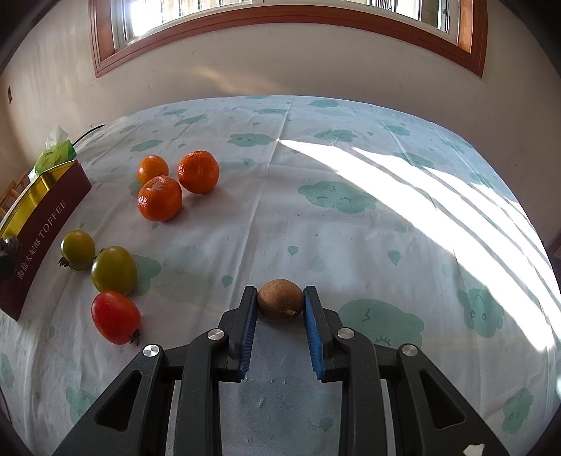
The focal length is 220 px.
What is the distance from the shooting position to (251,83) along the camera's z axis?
564mm

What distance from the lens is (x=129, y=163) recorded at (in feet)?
0.83

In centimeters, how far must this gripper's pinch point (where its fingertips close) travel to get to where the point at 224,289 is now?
3.6

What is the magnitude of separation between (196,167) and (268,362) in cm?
16.0

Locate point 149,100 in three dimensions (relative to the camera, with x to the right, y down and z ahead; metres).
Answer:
(-0.524, -0.557, 0.622)

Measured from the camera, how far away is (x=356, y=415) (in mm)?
40

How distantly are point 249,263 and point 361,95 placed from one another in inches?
25.94

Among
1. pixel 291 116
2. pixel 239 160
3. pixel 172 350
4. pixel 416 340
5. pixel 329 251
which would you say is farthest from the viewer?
pixel 291 116

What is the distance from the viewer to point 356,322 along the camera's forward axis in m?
0.12

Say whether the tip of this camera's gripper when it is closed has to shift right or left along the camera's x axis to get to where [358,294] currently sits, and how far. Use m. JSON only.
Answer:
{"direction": "right", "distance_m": 0.050}

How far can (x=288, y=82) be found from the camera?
1.790 ft

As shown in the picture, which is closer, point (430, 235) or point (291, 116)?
point (430, 235)

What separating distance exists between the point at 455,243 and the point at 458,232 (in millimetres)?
21

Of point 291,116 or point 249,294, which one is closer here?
point 249,294

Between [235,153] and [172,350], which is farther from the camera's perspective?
[235,153]

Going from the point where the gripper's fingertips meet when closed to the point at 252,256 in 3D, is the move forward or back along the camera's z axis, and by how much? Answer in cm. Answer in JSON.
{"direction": "forward", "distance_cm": 1.8}

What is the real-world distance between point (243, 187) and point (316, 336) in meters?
0.15

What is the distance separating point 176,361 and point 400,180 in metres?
0.26

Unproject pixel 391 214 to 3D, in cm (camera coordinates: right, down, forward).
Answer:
(10.1, -2.2, 17.4)

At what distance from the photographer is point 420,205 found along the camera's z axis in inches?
7.19

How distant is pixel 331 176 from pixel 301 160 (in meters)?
0.04

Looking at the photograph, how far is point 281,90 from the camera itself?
56.9cm

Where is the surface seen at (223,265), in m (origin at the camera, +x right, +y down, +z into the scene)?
(-0.038, 0.018, 0.143)

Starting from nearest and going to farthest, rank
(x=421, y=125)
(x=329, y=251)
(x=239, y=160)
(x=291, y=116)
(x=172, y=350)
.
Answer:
(x=172, y=350), (x=329, y=251), (x=239, y=160), (x=291, y=116), (x=421, y=125)

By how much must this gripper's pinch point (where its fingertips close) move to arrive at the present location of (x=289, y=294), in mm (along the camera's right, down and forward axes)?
(4, -8, -23)

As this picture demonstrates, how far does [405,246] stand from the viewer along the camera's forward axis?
5.96 inches

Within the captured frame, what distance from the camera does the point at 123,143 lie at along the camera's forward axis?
31.4 centimetres
